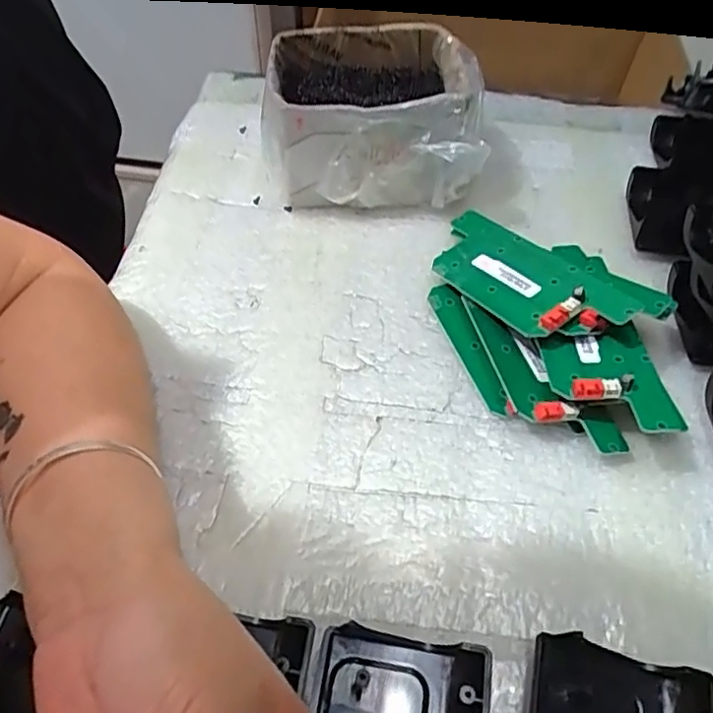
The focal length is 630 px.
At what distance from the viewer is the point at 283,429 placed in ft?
1.069

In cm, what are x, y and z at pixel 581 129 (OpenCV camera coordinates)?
(17.7, -17.9, 49.5)

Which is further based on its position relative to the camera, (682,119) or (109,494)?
(682,119)

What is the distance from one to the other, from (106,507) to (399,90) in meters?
0.348

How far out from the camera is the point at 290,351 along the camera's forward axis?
35.8 cm

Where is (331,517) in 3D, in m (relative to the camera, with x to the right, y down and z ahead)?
(-0.012, 0.077, 0.302)

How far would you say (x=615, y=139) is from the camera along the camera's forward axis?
503 millimetres

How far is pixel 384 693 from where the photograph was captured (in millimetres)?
257

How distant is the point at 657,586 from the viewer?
287mm

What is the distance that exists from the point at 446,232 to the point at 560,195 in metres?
0.117

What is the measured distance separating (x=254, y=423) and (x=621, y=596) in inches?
7.62

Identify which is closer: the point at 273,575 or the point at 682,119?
the point at 273,575

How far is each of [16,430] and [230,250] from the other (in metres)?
0.189

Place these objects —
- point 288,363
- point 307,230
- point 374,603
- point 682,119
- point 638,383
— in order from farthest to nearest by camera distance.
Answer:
point 682,119
point 307,230
point 288,363
point 638,383
point 374,603

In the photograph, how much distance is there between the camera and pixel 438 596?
0.281m

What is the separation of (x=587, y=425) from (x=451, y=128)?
0.197 m

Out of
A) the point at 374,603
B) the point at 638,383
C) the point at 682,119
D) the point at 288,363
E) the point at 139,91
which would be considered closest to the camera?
the point at 374,603

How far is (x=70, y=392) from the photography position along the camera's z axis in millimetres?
256

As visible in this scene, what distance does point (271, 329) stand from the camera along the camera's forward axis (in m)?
0.364

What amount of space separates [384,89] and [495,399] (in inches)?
9.34

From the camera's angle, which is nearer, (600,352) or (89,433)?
(89,433)

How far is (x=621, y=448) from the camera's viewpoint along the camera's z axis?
0.320 meters

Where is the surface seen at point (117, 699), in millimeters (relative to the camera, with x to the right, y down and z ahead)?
(-66, 95, 175)
